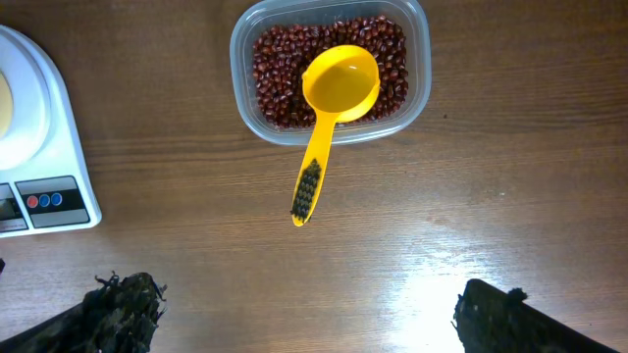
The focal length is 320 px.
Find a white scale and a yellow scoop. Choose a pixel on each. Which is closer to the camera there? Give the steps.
White scale: pixel (49, 204), depth ≈ 34.7 cm
Yellow scoop: pixel (340, 76), depth ≈ 27.7 cm
Comparison: 27.7 < 34.7
Closer: yellow scoop
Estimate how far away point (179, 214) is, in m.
0.36
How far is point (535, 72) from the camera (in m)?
0.32
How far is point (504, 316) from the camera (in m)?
0.07
